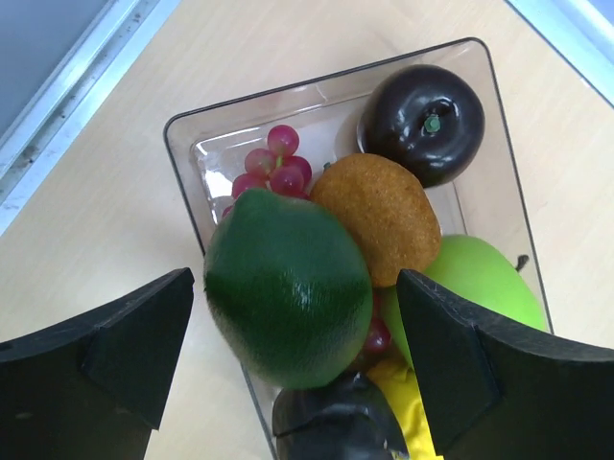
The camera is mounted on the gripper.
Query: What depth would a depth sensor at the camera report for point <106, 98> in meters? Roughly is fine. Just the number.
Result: 0.22
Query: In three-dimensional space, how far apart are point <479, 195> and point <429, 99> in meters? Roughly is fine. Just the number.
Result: 0.10
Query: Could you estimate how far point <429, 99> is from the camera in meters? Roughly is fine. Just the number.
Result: 0.18
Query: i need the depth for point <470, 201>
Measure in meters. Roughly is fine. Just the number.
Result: 0.25
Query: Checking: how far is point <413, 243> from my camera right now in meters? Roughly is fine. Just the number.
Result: 0.17
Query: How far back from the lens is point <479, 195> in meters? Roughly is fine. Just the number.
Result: 0.25
